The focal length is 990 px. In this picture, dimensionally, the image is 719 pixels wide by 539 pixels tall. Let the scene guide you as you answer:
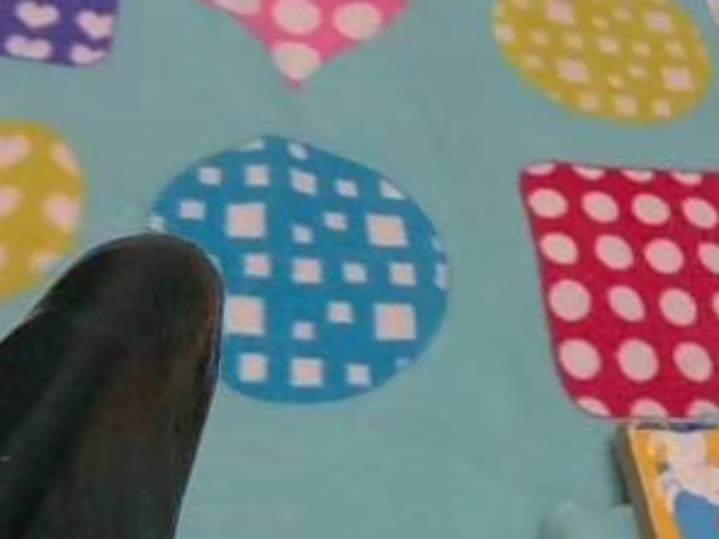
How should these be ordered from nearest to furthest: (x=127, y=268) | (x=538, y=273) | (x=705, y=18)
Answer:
(x=127, y=268), (x=538, y=273), (x=705, y=18)

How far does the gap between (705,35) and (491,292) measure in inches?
10.32

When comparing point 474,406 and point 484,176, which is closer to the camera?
point 474,406

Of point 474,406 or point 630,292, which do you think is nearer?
point 474,406

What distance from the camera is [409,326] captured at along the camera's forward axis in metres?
0.43

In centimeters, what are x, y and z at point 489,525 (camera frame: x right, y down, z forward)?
(5.1, 9.9, 38.0)

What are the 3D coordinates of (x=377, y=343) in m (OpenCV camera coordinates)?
(0.009, 0.031, 0.422)

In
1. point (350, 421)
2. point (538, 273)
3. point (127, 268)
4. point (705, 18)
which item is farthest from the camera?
point (705, 18)

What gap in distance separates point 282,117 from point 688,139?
22.4 centimetres

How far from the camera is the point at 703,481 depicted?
38.9cm

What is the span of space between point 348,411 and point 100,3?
258 mm

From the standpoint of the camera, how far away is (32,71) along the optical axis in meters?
0.48

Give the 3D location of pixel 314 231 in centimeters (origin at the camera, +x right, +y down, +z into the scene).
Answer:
(-1.9, -1.7, 45.2)

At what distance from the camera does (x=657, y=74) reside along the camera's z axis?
0.56 meters

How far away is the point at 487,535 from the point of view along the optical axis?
378 millimetres

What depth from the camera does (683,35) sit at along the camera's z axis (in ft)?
1.92

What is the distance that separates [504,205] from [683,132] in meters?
0.13

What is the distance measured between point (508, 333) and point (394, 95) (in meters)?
0.15

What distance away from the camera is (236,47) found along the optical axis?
0.52 meters

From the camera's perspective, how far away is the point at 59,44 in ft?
1.62

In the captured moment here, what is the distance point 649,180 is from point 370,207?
154 millimetres

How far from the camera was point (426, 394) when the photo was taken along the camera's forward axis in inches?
16.18
